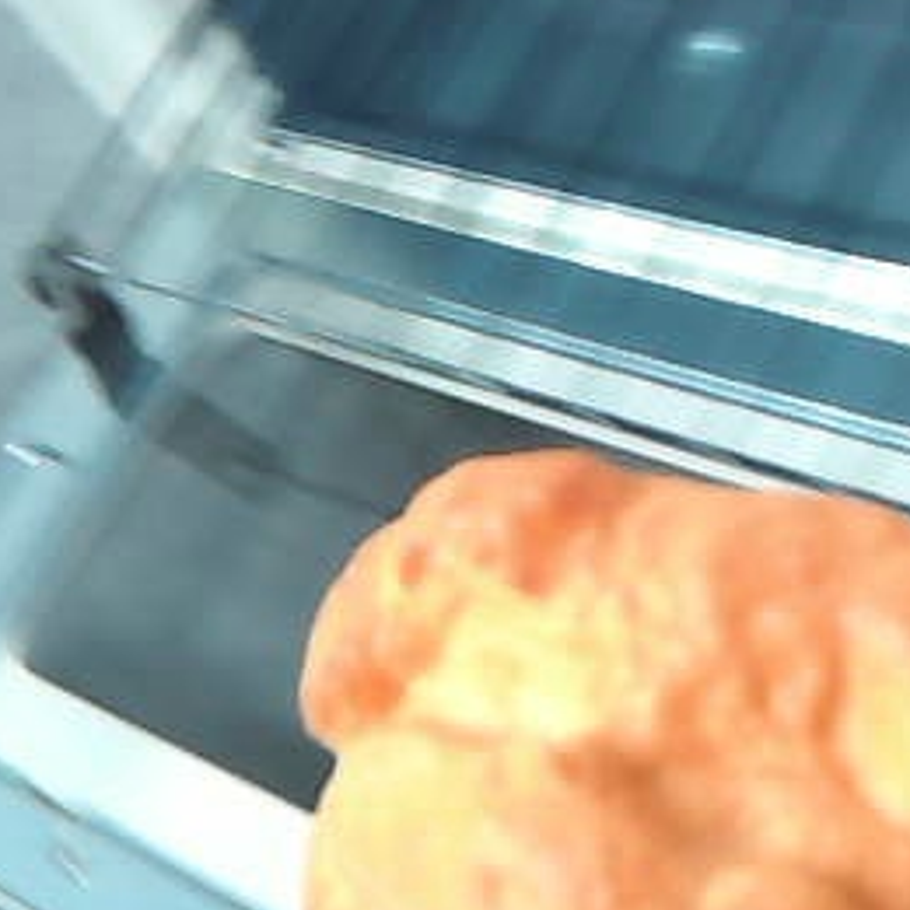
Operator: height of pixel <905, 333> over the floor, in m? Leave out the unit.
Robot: 0.027
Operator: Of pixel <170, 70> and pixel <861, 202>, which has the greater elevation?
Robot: pixel <170, 70>
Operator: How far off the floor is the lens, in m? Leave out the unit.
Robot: 0.271
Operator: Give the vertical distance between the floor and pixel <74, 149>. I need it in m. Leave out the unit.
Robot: 0.000
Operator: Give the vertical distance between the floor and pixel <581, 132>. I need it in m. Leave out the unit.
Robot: 0.020
